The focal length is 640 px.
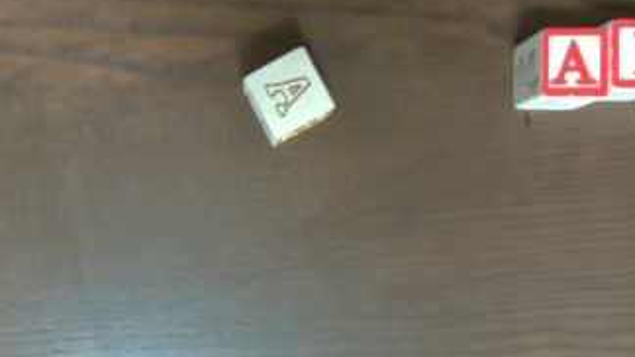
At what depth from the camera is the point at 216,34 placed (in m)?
0.31

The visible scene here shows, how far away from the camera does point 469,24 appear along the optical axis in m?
0.32

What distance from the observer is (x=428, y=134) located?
31.7 centimetres

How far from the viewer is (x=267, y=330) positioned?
11.84 inches

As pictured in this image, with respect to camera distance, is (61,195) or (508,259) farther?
(508,259)

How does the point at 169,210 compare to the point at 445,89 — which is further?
the point at 445,89

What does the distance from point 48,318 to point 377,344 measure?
15.9 centimetres

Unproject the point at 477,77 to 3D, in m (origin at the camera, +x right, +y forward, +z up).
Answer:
(0.075, 0.322, 0.047)

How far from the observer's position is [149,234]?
0.30 m

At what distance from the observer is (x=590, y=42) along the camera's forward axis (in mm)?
298

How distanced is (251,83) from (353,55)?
0.06 metres

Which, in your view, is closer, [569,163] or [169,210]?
[169,210]

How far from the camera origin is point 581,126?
32.7 cm

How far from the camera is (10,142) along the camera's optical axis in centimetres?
29.2

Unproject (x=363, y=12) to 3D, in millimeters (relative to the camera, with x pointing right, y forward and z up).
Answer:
(20, 318, 78)

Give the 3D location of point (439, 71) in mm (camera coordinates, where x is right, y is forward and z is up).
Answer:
(57, 320, 50)

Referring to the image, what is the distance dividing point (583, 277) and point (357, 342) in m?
0.11

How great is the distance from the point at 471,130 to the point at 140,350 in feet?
0.63

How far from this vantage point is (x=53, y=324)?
0.29 metres

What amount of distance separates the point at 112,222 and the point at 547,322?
0.22 m

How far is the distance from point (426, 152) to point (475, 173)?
1.02 inches
